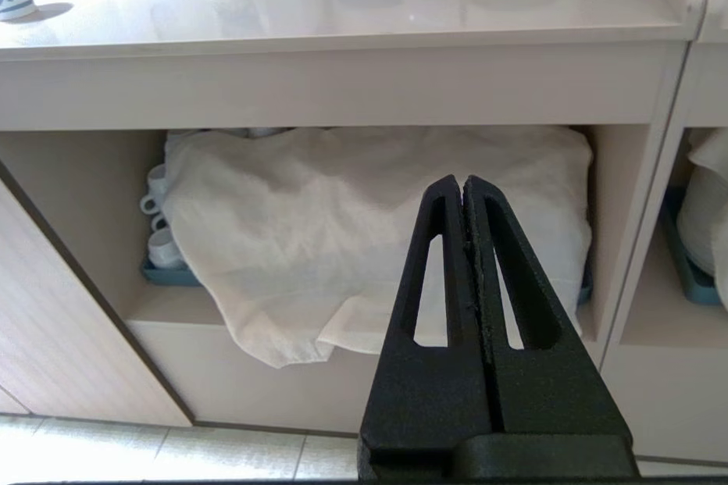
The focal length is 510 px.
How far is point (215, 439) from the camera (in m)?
1.113
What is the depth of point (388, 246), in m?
0.788
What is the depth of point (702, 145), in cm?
71.8
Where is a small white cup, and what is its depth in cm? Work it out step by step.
Position in the image: (162, 249)
Endpoints: (154, 232), (171, 269)
Span in pixels = √((171 - 154)² + (269 - 232)²) = 41 px
True span ≈ 7.2 cm
Depth = focal length × true span / span in pixels = 510 × 7.2 / 41 = 89.6 cm
